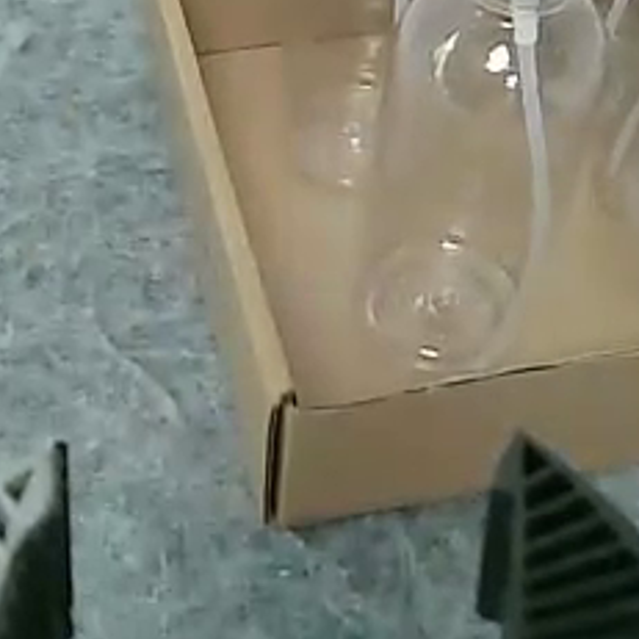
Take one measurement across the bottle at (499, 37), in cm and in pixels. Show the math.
True size ≈ 3.8 cm
Edge pixels: (406, 17), (600, 59)
Size in the image = √((600 − 406)² + (59 − 17)²) = 198 px
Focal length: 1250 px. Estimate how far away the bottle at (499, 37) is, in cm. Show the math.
Distance from the camera = focal length × true size ÷ size in the image = 1250 × 3.8 ÷ 198 = 24.0 cm
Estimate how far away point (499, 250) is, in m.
0.277
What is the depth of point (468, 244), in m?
0.278
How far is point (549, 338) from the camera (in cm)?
30.1
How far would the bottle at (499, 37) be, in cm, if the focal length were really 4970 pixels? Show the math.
Distance from the camera = focal length × true size ÷ size in the image = 4970 × 3.8 ÷ 198 = 95.4 cm
